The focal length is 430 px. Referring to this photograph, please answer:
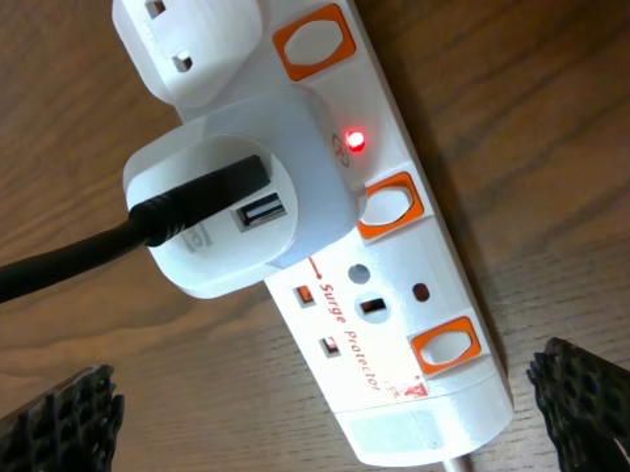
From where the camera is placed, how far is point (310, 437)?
0.216m

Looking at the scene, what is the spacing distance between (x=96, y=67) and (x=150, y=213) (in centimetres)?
13.7

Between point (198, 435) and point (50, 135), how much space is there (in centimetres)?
17.7

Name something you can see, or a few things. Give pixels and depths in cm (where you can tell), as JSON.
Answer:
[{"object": "white adapter", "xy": [235, 211]}, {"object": "small red light", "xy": [355, 137], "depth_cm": 13.2}, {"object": "socket", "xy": [391, 302], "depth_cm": 14.6}]

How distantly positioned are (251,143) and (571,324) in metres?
0.134

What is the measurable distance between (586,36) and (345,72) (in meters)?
0.072

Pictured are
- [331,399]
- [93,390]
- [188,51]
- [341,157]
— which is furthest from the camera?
[331,399]

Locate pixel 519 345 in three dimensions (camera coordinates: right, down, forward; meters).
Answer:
(0.079, 0.043, 0.166)

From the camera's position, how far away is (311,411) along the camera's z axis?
20.9cm

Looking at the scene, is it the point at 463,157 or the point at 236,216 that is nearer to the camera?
the point at 236,216

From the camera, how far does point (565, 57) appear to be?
129 mm

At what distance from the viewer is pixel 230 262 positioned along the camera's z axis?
12.0 centimetres

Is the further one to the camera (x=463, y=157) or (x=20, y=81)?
(x=20, y=81)

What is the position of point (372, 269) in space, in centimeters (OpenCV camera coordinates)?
(1.9, 1.1, 14.4)

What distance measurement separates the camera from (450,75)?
0.140 meters

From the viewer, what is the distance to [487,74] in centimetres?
13.7

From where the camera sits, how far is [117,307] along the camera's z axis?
0.731 feet

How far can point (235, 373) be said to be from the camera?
0.215 meters
